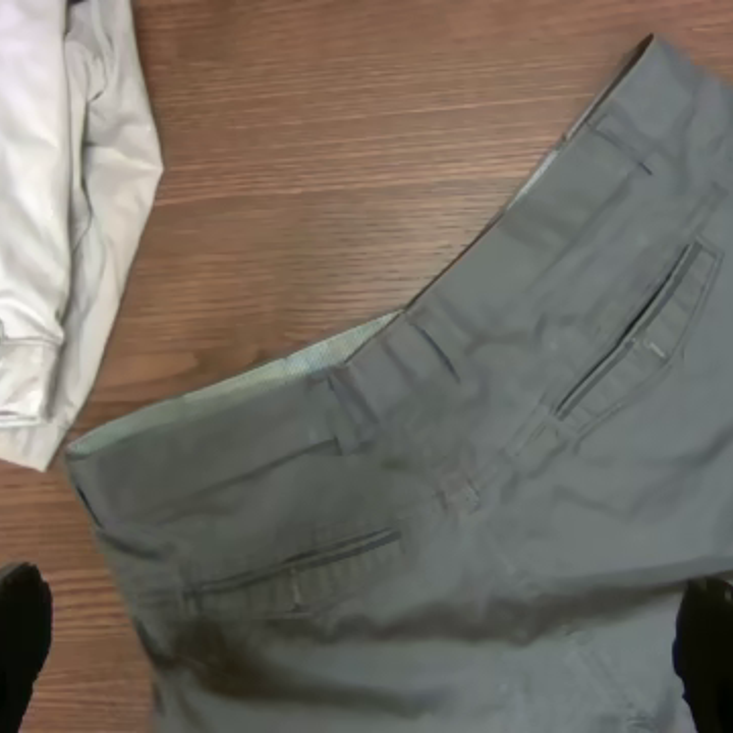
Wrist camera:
State the lateral offset of the mid-grey woven shorts at <683, 393> with respect to the gripper tips. Measure in centimetres. Use a full sentence.
The left-right offset of the mid-grey woven shorts at <683, 393> with respect to the end effector is 18.3 cm right.
remaining end effector advance to the slit back pocket at <638, 359>, in centimetres? Use a full sentence.
Only counting the approach direction, the slit back pocket at <638, 359> is forward of the fingertip plane by 27.6 cm.
How far should I advance the hand so its fingertips are level with the mid-grey woven shorts at <683, 393>, in centimetres? Use a full sentence.
Ignoring sideways offset, the mid-grey woven shorts at <683, 393> are ahead of the fingertips along the gripper's axis by 26.7 cm.
How far must I translate sideways so my jaws align with the slit back pocket at <638, 359>, in centimetres? Use a full sentence.
To be in line with the slit back pocket at <638, 359>, the fingertips should slide 15.7 cm right.
